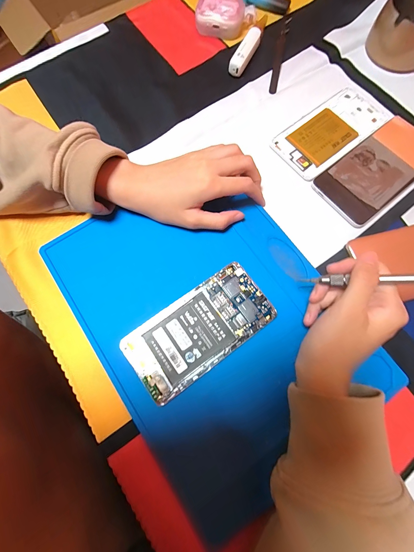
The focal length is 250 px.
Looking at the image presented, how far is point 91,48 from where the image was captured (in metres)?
0.36

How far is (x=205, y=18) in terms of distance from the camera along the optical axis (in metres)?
0.34

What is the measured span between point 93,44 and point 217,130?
248 millimetres

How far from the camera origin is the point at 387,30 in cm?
31.9

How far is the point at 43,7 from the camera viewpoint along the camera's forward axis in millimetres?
701

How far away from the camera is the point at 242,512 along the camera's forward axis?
20.3 centimetres

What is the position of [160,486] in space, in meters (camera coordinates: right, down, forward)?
(-0.041, 0.184, 0.215)

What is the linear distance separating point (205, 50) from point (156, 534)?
55.4 centimetres

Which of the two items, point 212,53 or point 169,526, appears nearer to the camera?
point 169,526

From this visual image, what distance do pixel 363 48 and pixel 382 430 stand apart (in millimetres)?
472

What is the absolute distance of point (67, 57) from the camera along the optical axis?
35.2 centimetres

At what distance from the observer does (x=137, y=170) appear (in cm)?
25.3

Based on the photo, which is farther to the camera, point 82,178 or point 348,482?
point 82,178

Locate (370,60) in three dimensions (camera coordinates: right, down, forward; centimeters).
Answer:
(23.0, -30.2, 34.7)

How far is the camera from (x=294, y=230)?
0.930ft

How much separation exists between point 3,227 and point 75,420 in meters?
0.28

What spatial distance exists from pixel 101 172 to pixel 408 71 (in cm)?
42.9

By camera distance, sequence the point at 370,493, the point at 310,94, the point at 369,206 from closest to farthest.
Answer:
the point at 370,493 < the point at 369,206 < the point at 310,94

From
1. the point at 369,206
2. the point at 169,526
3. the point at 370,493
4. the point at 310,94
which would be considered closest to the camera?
the point at 370,493

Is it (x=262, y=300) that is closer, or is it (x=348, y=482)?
(x=348, y=482)

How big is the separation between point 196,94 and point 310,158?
0.17 meters

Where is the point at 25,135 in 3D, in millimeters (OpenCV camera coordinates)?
(-176, -136, 239)

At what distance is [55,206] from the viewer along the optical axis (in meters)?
0.26
